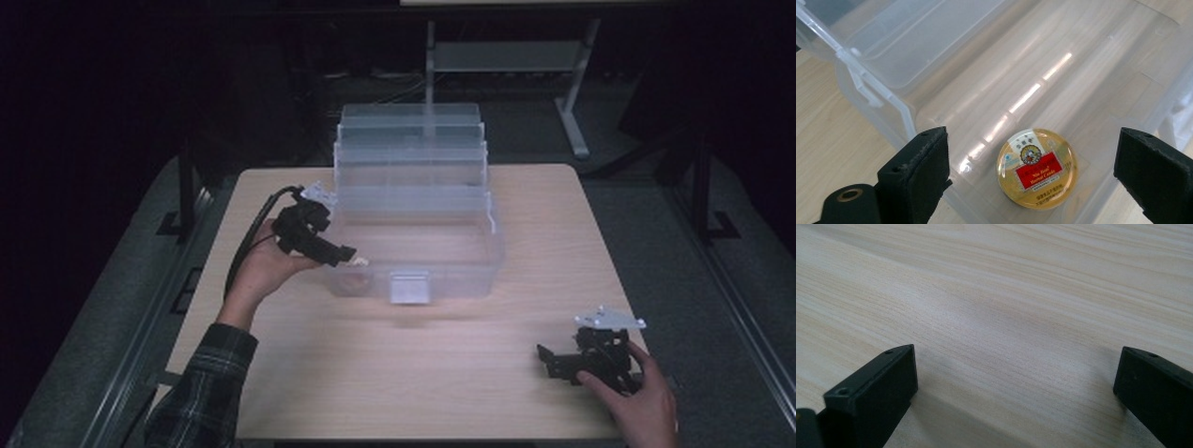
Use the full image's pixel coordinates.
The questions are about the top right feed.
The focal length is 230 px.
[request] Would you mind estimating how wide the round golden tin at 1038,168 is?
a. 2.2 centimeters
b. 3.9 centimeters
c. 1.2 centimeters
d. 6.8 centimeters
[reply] d. 6.8 centimeters
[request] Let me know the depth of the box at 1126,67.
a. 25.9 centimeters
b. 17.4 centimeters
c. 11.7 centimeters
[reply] a. 25.9 centimeters
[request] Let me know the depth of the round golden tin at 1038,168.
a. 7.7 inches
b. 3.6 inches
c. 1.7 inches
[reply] a. 7.7 inches
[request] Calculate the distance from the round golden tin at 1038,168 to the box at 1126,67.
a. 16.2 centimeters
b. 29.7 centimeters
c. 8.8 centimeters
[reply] a. 16.2 centimeters
